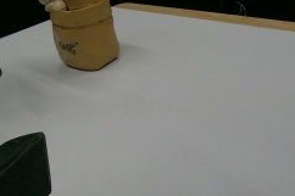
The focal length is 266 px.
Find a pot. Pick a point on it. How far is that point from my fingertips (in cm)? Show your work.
Where the fingertips would meet: pixel (175, 147), depth ≈ 11.2 cm
Pot: pixel (84, 32), depth ≈ 31.2 cm
Forward = object depth − fingertip depth = 31.2 − 11.2 = 20.0 cm
Right of the fingertips ≈ -9.1 cm
Down from the fingertips ≈ -12.4 cm
Total distance = √(forward² + right² + down²) = √(20.0² + (-9.1)² + (-12.4)²) = 25.2 cm
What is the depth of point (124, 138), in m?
0.233
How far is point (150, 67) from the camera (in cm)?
33.1
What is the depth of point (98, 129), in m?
0.247
